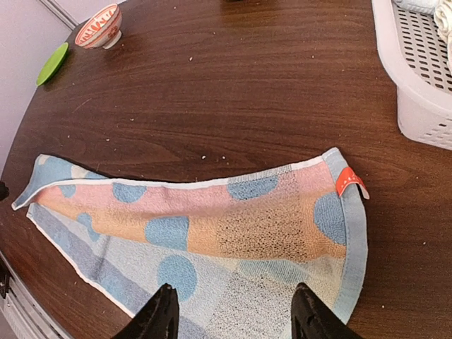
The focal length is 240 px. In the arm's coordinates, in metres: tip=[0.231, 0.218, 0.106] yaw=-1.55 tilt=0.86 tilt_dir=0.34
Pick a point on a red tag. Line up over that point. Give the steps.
Red tag: at (347, 178)
Spot straight below the gripper: (274, 278)
Gap right in the image ≈ 0.066 m
Gap up in the image ≈ 0.072 m
Image right, in the arm's axes = (cos(yaw), sin(yaw)) = (cos(-1.55), sin(-1.55)) = (0.021, -1.000)
Image up, in the arm's axes = (-sin(yaw), cos(yaw)) = (1.000, 0.021)
Move = gap right * image right + gap up * image up = 0.066 * (0.021, -1.000) + 0.072 * (1.000, 0.021) = (0.073, -0.064) m
New position = tip + move = (0.231, 0.218) + (0.073, -0.064) = (0.304, 0.154) m
Distance to move = sqrt(0.073^2 + (-0.064)^2) = 0.097 m
Lined up already (within 0.02 m)? 0.097 >= 0.02, so no
